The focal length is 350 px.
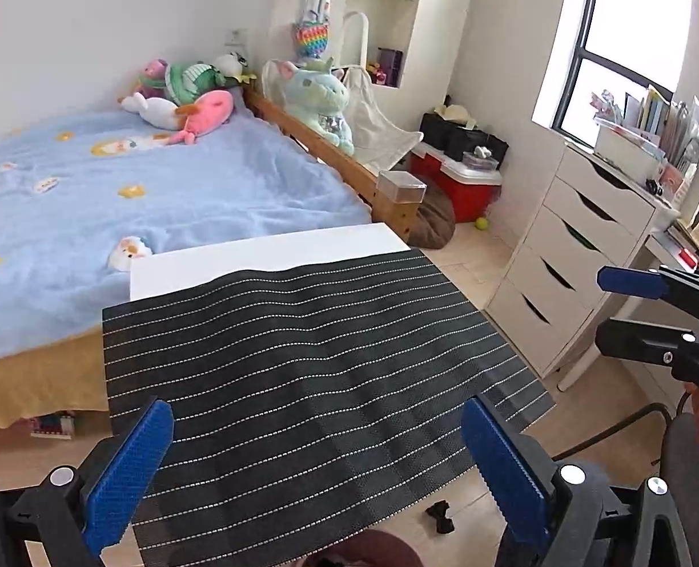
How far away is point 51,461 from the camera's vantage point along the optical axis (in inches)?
19.98

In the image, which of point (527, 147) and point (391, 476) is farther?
point (527, 147)

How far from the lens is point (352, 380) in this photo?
32.3cm

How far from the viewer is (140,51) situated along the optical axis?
0.989m

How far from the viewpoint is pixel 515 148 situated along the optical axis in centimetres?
153.1

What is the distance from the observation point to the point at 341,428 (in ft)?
0.906

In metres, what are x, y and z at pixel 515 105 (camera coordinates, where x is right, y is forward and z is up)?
(0.842, 1.453, 0.888)

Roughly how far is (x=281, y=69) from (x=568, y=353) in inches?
55.52

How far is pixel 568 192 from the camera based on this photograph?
85.8cm

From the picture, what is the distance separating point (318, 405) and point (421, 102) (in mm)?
1715

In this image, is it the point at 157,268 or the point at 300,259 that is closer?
the point at 157,268

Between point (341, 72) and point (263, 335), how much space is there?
1.243m

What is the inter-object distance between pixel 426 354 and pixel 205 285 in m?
0.258

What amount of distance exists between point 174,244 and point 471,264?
1.270m

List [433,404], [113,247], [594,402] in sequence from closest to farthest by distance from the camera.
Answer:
[433,404] → [113,247] → [594,402]

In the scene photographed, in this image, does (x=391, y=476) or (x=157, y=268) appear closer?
(x=391, y=476)

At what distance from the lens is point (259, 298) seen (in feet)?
1.218

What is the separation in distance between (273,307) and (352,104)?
130.4 cm

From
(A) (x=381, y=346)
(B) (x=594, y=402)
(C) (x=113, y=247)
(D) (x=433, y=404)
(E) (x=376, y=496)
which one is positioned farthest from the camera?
(B) (x=594, y=402)

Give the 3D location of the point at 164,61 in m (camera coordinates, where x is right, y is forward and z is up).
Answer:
(-0.702, 1.051, 0.903)

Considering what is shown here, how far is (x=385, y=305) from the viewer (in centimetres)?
41.5

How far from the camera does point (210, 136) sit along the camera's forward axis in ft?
3.246

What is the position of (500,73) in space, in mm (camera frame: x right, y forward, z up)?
(795, 1450, 1076)
